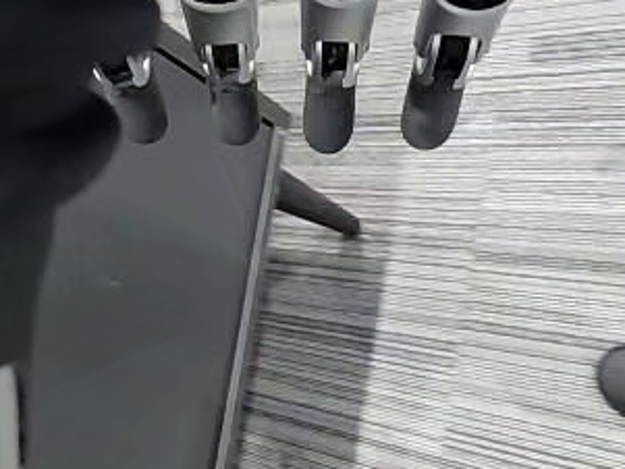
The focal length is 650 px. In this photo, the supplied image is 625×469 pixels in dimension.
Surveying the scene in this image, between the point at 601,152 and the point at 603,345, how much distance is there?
0.554 ft

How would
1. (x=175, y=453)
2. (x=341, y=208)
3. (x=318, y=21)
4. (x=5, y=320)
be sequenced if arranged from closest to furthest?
(x=5, y=320)
(x=318, y=21)
(x=175, y=453)
(x=341, y=208)

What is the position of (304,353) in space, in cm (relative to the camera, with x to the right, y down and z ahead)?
(-0.9, 12.9, 69.5)

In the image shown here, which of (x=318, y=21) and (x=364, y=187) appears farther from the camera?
(x=364, y=187)

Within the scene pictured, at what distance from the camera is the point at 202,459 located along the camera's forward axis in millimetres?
438

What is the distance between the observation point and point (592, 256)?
1.907 ft

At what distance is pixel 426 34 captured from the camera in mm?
143

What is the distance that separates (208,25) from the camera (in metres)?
0.15

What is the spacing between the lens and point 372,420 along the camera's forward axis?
2.103 ft

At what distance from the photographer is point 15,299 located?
7.0cm

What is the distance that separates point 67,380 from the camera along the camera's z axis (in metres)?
0.34

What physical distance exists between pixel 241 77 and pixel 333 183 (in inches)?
21.94

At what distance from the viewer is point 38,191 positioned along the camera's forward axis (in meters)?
0.07

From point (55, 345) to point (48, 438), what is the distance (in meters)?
0.05

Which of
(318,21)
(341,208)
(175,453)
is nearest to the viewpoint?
(318,21)

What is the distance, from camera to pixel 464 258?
24.99 inches

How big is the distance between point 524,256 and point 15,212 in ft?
1.93

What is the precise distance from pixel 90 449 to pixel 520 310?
400mm

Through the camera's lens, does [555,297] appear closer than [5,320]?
No

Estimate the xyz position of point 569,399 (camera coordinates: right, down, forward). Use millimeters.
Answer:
(219, 142, 563)

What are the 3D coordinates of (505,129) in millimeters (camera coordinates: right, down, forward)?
(182, -98, 643)

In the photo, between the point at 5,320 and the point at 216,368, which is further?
the point at 216,368

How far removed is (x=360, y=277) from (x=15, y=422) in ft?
2.02
